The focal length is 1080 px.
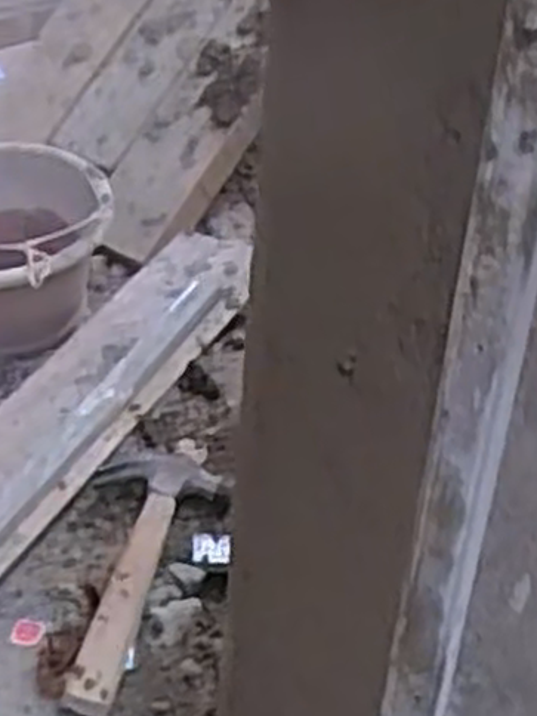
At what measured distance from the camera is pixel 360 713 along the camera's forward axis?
59.8 centimetres

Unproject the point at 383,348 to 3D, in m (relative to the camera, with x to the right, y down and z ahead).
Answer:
(0.052, -0.004, 0.486)

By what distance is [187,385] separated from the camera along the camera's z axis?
108.4 cm

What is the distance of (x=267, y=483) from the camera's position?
0.571m

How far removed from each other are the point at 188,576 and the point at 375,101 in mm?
587

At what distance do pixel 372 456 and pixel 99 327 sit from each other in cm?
66.7

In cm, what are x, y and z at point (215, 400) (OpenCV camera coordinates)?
(-5.2, 4.1, 106.4)

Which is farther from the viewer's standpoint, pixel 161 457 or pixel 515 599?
pixel 161 457

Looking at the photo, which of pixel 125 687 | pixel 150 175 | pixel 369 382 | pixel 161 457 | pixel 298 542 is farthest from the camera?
pixel 150 175

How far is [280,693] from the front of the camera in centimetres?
61.8

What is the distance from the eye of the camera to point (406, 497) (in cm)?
54.0

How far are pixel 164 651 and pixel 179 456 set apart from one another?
0.193 metres

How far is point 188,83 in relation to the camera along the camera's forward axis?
1355 millimetres

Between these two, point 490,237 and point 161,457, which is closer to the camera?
point 490,237

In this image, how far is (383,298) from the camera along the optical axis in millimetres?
469

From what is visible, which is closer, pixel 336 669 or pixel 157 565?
pixel 336 669

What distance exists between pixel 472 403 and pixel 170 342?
2.249 ft

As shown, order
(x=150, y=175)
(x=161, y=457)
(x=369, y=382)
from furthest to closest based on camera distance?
1. (x=150, y=175)
2. (x=161, y=457)
3. (x=369, y=382)

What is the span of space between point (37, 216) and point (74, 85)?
0.281 metres

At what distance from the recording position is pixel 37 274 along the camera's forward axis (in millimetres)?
1035

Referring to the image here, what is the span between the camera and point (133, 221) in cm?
130.8

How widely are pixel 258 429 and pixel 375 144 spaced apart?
6.87 inches

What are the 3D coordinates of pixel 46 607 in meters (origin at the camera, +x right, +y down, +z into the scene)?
(-0.186, 0.209, 0.924)
